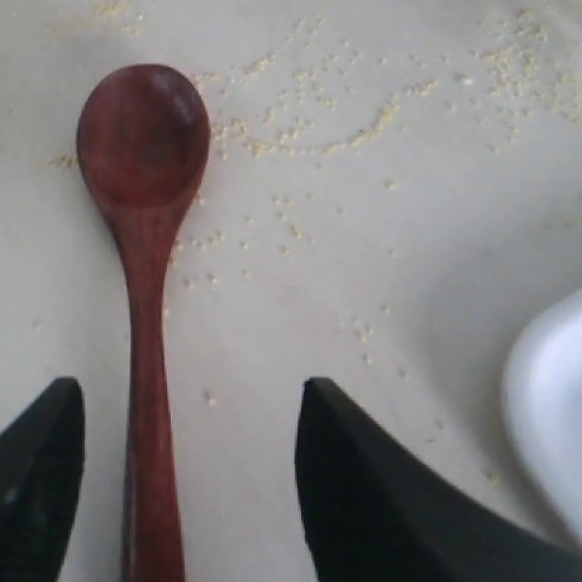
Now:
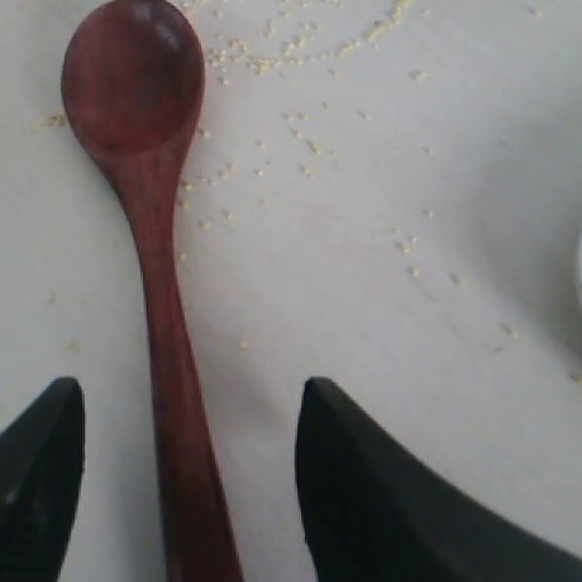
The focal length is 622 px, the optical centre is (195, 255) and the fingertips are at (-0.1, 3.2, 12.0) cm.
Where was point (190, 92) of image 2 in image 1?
[194, 163]
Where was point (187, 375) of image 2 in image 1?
[163, 421]
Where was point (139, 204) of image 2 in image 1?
[137, 256]
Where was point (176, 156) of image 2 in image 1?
[175, 217]
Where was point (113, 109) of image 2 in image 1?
[122, 163]
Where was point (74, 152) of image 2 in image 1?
[78, 195]
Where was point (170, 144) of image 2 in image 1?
[171, 206]
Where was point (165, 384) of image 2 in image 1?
[141, 427]
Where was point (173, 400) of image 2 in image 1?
[147, 442]
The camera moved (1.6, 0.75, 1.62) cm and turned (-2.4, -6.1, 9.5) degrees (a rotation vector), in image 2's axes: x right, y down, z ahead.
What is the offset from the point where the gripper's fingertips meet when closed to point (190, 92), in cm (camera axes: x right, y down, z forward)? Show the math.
Match in image 1: (194, 163)
Lens distortion: small
Without the rotation = (194, 163) rotated by (2.4, 6.1, -9.5) degrees = (243, 132)
Parallax in x = 243 - 190 = 53 px
Pixels from centre = 243 - 195 = 48 px
Depth = (focal length * move right - pixels from centre * move ahead) / parallax = (622 * 1.6 - 48 * 1.62) / 53 = (995.2 - 77.76) / 53 = 917.44 / 53 = 17.3 cm
Right of the camera = (x - centre x) * depth / focal length = (190 - 195) * 17.3 / 622 = -0.1 cm
Down from the camera = (y - centre y) * depth / focal length = (92 - 255) * 17.3 / 622 = -4.5 cm
Offset = (right, down, depth) - fingertips = (-0.1, -4.5, 17.3) - (-0.1, 3.2, 12.0) = (0.0, -7.7, 5.3) cm
Would closing now pinch that exact spot? no
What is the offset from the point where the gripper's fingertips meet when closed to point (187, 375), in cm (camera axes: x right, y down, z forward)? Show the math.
Match in image 1: (163, 421)
Lens distortion: small
Without the rotation = (163, 421) rotated by (2.4, 6.1, -9.5) degrees = (254, 391)
Parallax in x = 254 - 187 = 67 px
Pixels from centre = 254 - 195 = 59 px
Depth = (focal length * move right - pixels from centre * move ahead) / parallax = (622 * 1.6 - 59 * 1.62) / 67 = (995.2 - 95.58) / 67 = 899.62 / 67 = 13.4 cm
Right of the camera = (x - centre x) * depth / focal length = (187 - 195) * 13.4 / 622 = -0.2 cm
Down from the camera = (y - centre y) * depth / focal length = (375 - 255) * 13.4 / 622 = 2.6 cm
Offset = (right, down, depth) - fingertips = (-0.2, 2.6, 13.4) - (-0.1, 3.2, 12.0) = (-0.1, -0.6, 1.4) cm
Would closing now pinch that exact spot? no
